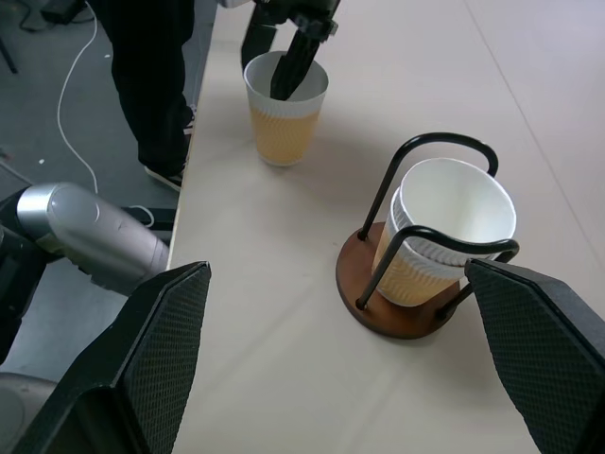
[INFO] the spot at pixel x=589, y=383–the holder @ x=416, y=317 distance (meters): 0.227
[INFO] the spot at pixel x=455, y=264–the spot at pixel x=383, y=370 distance (meters): 0.112
[INFO] the spot at pixel x=310, y=292–the spot at pixel x=249, y=305 distance (meters): 0.052
[INFO] the spot at pixel x=371, y=338–the spot at pixel x=471, y=277 distance (meters): 0.203
[INFO] camera range to the spot at pixel x=471, y=277 (meters): 0.103
